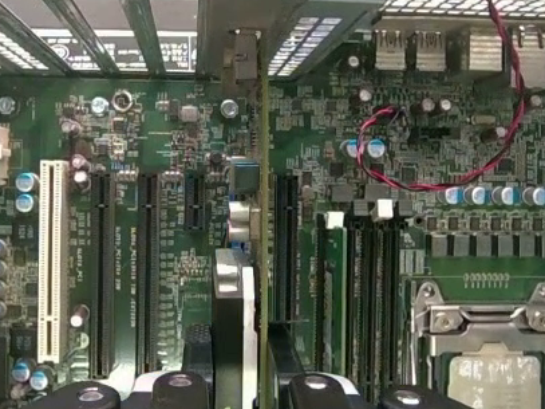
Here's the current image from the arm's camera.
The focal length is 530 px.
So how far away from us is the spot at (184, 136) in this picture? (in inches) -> 9.2 inches.
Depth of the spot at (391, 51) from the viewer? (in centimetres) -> 23.0 centimetres.
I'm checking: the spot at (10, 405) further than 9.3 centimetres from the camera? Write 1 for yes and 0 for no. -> 1
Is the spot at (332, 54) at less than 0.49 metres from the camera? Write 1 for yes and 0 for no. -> 1
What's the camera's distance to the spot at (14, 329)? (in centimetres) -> 22.2 centimetres.
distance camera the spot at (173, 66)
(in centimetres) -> 21.7 centimetres.
